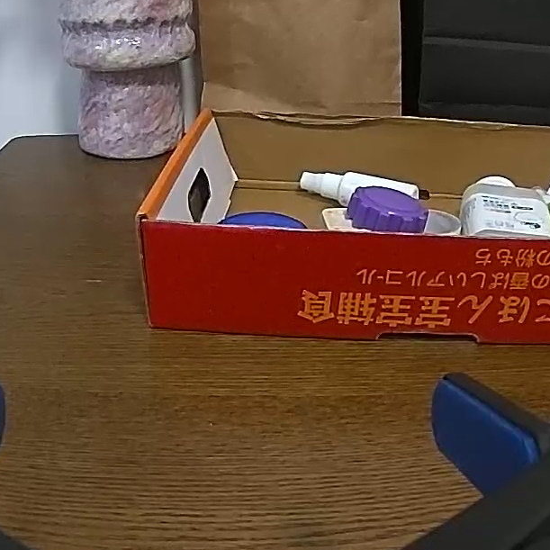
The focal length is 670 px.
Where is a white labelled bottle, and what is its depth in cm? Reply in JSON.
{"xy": [503, 208], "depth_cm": 42.8}
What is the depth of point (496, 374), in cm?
33.6
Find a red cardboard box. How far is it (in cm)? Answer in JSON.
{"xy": [413, 284], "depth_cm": 34.8}
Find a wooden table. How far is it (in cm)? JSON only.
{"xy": [206, 397], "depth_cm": 33.1}
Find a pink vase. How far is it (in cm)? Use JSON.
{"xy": [125, 37], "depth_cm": 59.8}
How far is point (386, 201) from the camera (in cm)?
42.6
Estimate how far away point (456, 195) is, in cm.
55.6
